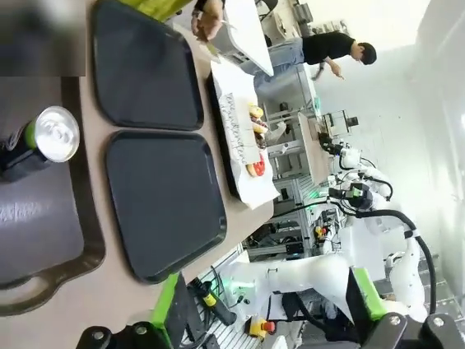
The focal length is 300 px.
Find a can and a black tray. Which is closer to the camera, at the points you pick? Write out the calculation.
Can: pixel (48, 141), depth ≈ 21.2 cm
Black tray: pixel (161, 174), depth ≈ 54.8 cm
Depths: 21.2 < 54.8
Closer: can
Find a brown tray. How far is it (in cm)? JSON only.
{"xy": [52, 244], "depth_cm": 30.1}
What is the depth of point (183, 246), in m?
0.564
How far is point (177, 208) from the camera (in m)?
0.572
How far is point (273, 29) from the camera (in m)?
3.839
